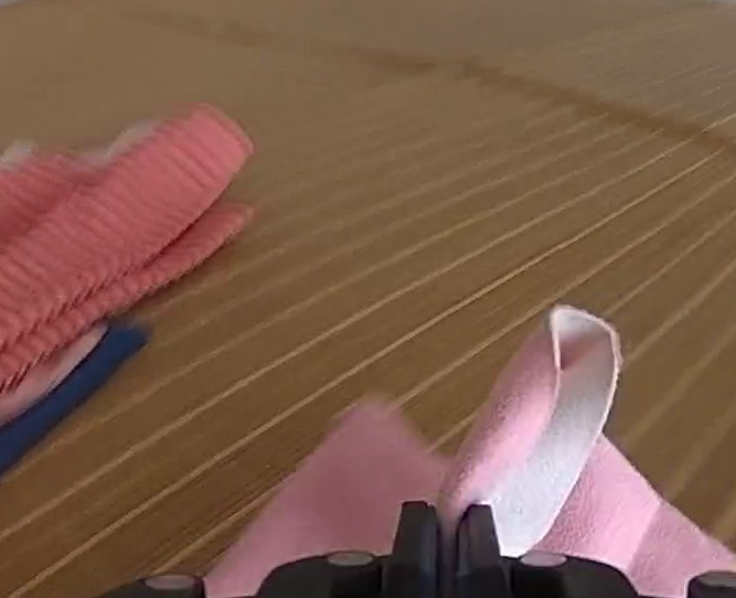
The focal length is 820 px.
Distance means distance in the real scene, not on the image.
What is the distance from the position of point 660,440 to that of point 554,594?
10.03 inches

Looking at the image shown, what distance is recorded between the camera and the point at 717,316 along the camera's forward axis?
0.41 meters

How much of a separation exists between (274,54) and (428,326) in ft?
1.94

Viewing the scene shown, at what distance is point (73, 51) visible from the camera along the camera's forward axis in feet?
3.11

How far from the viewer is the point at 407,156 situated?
0.60m

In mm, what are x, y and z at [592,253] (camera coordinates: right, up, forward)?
(130, 27, 467)

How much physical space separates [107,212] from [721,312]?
1.126 ft

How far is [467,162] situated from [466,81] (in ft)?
0.72

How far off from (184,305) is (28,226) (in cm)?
13.0

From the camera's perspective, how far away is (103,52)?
3.055 feet

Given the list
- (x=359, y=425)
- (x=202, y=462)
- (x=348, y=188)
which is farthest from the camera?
(x=348, y=188)

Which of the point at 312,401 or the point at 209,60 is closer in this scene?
the point at 312,401

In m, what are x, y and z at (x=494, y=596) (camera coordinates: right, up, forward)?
(0.015, -0.036, 0.094)

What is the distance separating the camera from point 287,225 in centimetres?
49.8

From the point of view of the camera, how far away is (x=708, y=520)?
28.2 cm

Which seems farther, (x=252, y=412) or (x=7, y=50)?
(x=7, y=50)

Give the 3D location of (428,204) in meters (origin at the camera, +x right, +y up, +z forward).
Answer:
(0.039, 0.061, 0.524)

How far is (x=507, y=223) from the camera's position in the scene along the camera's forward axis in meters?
0.50

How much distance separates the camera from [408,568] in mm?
98

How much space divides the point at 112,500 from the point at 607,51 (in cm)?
80.8

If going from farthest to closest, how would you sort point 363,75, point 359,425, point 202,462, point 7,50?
1. point 7,50
2. point 363,75
3. point 202,462
4. point 359,425

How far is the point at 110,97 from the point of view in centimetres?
76.0

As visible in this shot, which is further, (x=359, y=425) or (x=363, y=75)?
(x=363, y=75)
